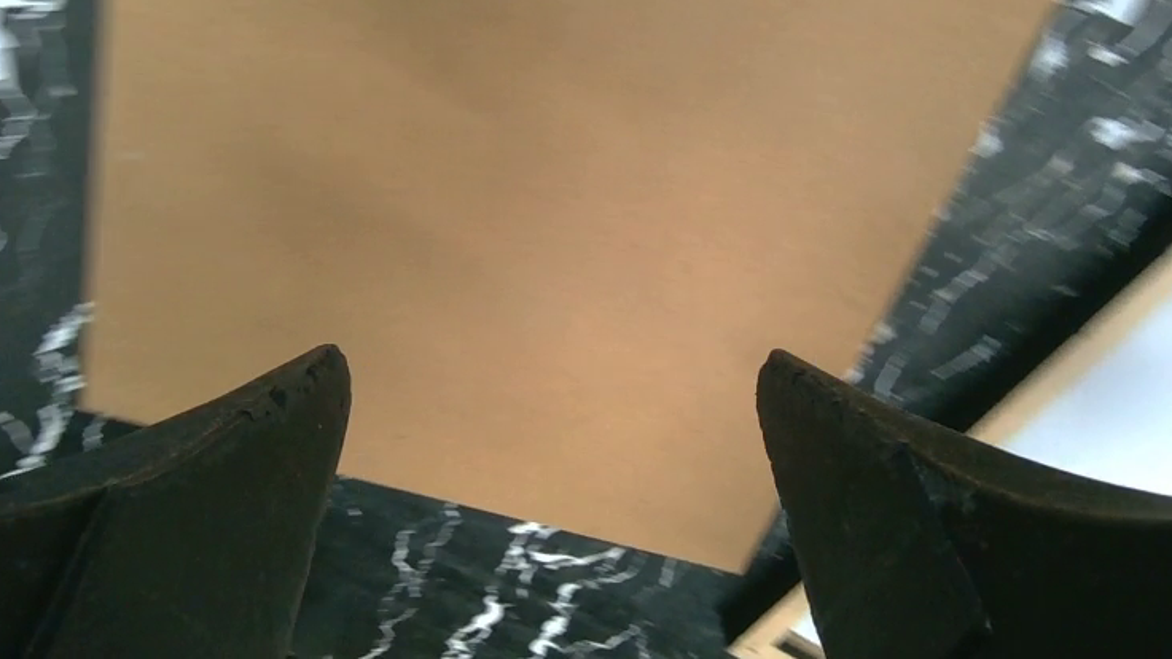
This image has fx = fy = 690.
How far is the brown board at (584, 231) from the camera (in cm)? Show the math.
Actual size: about 31.9 cm
Endpoints: (94, 231), (924, 231)
Apparent size = 924 - 94 = 830 px
Depth = focal length * actual size / apparent size = 690 * 31.9 / 830 = 26.5 cm
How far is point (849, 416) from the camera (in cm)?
10.4
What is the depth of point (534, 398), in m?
0.291
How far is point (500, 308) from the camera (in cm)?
27.5
